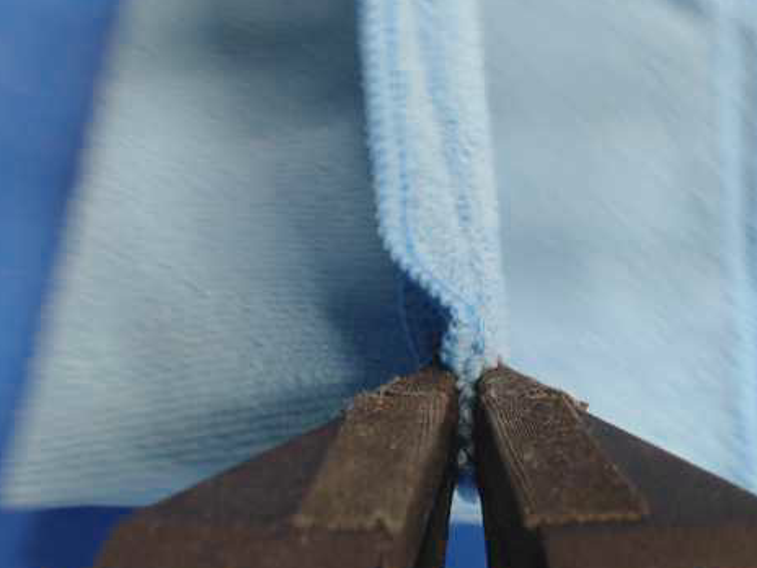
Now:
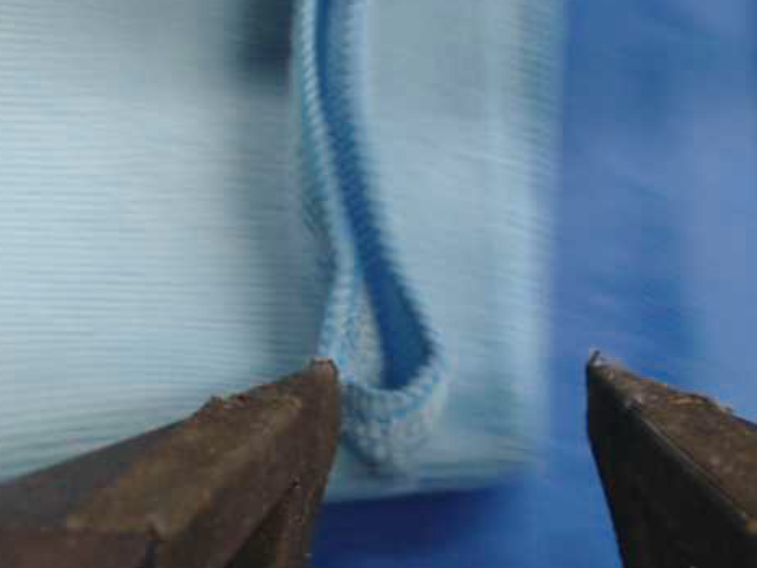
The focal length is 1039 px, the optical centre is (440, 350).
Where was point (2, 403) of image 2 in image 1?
hidden
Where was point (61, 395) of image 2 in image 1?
hidden
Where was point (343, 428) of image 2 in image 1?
moved
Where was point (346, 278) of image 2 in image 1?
moved
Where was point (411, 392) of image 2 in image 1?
moved
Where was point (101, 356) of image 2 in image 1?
hidden
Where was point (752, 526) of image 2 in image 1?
on the gripper
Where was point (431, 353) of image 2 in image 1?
moved
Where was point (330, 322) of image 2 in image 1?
moved
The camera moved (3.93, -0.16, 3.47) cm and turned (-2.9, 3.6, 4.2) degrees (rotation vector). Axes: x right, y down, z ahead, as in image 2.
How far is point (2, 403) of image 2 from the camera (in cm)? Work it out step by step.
Same point in image 1: hidden, so can't triangulate
Depth ≈ 17.1 cm
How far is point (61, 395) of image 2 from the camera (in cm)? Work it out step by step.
Same point in image 1: hidden, so can't triangulate
Depth ≈ 17.2 cm
